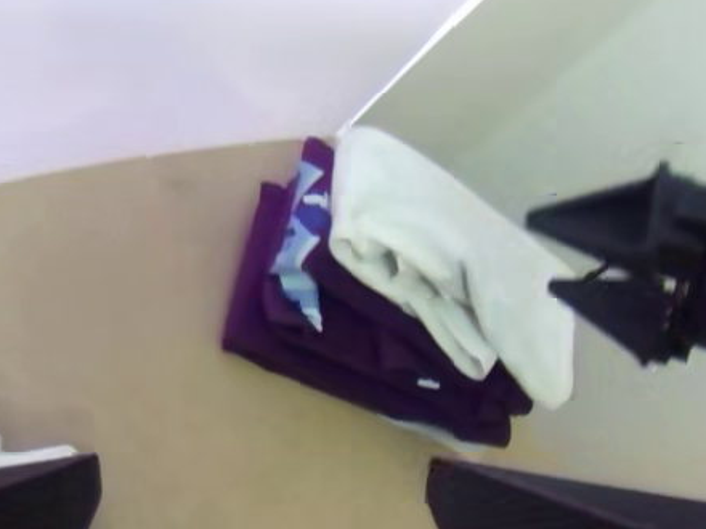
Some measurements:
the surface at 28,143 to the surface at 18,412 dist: 35.5 centimeters
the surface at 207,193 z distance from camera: 53.3 centimeters
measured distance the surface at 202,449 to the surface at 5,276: 19.7 centimeters
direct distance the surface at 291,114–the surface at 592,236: 71.8 centimeters
